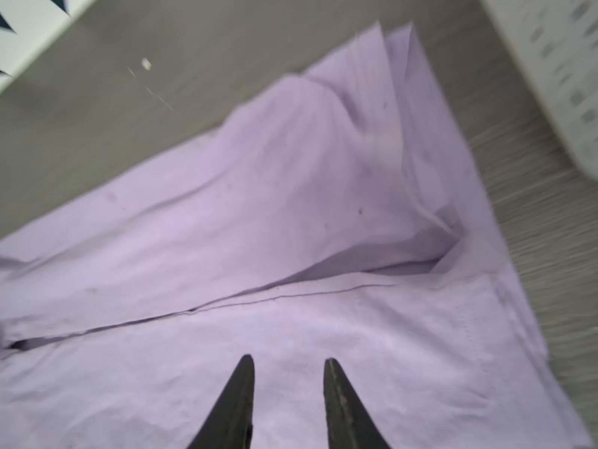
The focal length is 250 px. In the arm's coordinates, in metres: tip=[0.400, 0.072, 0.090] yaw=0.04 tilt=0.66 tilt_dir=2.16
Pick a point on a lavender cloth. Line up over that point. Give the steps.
Lavender cloth: pixel (331, 184)
Going straight down, the gripper lands at: (331, 318)
Offset right in the image: about 0.002 m
Offset up in the image: about 0.083 m
Image right, in the arm's axes = (cos(yaw), sin(yaw)) = (cos(0.04), sin(0.04)) = (0.999, 0.040)
Image up, in the arm's axes = (-sin(yaw), cos(yaw)) = (-0.040, 0.999)
Move = offset right * image right + offset up * image up = 0.002 * (0.999, 0.040) + 0.083 * (-0.040, 0.999) = (-0.001, 0.083) m
Goal = tip + move = (0.400, 0.072) + (-0.001, 0.083) = (0.399, 0.155) m
Length of the move = sqrt((-0.001)^2 + 0.083^2) = 0.083 m
Lined up to begin with (within 0.02 m)? 0.083 >= 0.02, so no
